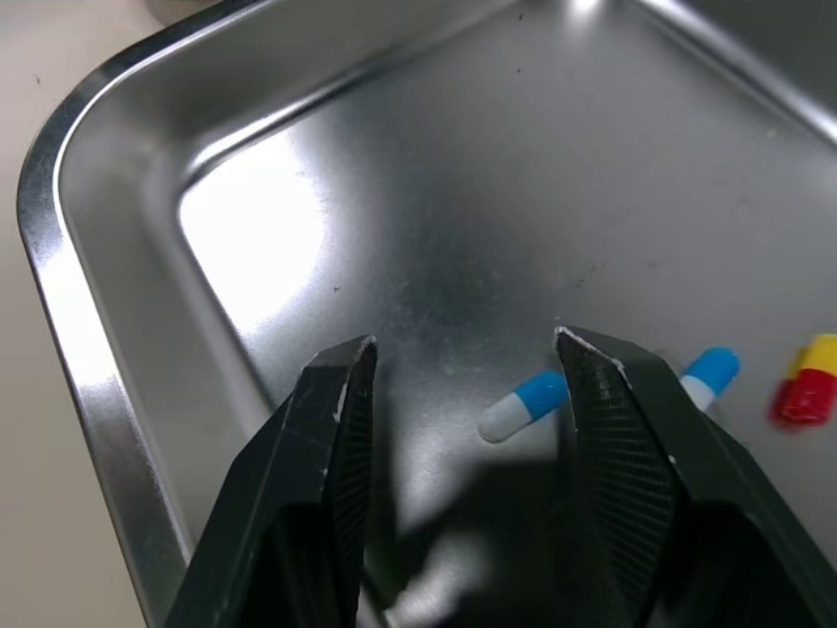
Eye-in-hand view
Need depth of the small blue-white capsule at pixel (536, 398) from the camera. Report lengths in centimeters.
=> 10.9 cm
